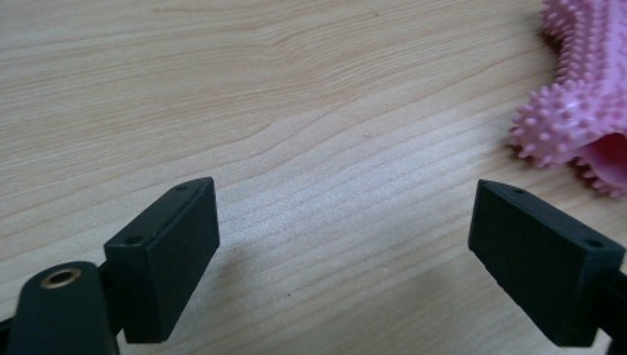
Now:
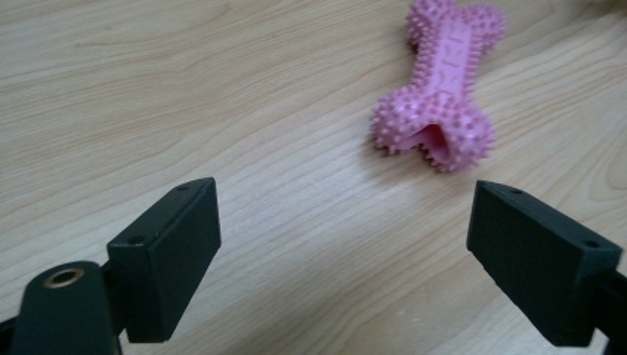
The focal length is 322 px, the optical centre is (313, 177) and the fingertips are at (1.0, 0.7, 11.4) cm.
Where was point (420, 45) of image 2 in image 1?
[572, 33]
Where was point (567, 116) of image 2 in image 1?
out of view
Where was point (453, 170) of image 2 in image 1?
[620, 197]
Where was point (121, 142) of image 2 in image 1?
[200, 122]
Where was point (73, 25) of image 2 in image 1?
out of view
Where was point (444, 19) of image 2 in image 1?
[610, 2]
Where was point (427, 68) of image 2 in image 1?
[598, 59]
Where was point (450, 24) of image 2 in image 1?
[620, 7]
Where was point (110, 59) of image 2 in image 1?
[190, 27]
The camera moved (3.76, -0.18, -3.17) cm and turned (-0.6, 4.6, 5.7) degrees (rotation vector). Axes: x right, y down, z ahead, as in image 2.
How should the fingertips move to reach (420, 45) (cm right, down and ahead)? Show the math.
In image 1: (572, 33)
Lens distortion: small
Without the rotation = (572, 33) rotated by (0.6, -4.6, -5.7) degrees = (519, 15)
Shift in x = 519 - 420 = 99 px
Pixels from centre = 519 - 313 = 206 px
Depth = (focal length * move right - pixels from centre * move ahead) / shift = (322 * 3.76 - 206 * (-3.17)) / 99 = (1210.72 - (-653.02)) / 99 = 1863.74 / 99 = 18.8 cm
Right of the camera = (x - centre x) * depth / focal length = (420 - 313) * 18.8 / 322 = 6.2 cm
Down from the camera = (y - centre y) * depth / focal length = (45 - 177) * 18.8 / 322 = -7.7 cm
From the fingertips = (right, down, depth) - fingertips = (6.2, -7.7, 18.8) - (1.0, 0.7, 11.4) = (5.2, -8.4, 7.4) cm
Between the fingers? no
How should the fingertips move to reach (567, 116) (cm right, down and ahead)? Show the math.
In image 1: out of view, so can't triangulate
Depth by eye: about 19.1 cm
Right of the camera: about 15.2 cm
Down from the camera: about -3.7 cm
From the fingertips = (right, down, depth) - fingertips = (15.2, -3.7, 19.1) - (1.0, 0.7, 11.4) = (14.2, -4.4, 7.7) cm
Between the fingers? no
